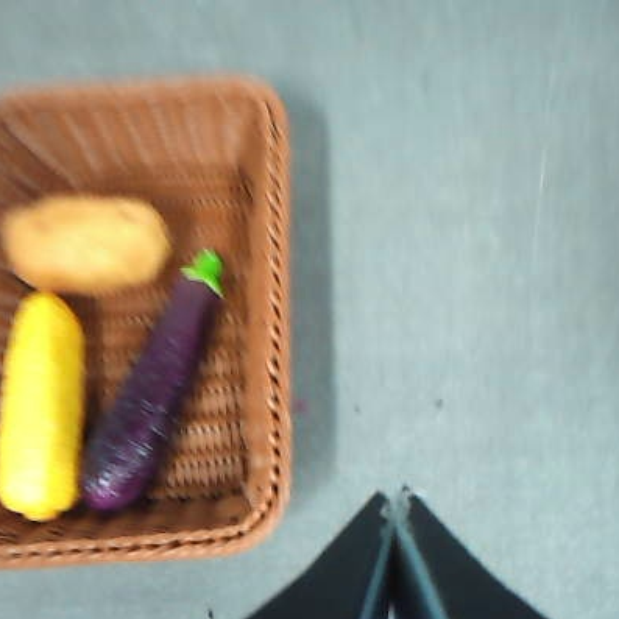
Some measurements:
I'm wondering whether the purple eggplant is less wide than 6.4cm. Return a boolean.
true
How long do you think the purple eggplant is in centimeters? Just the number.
17.3
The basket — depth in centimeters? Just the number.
40.8
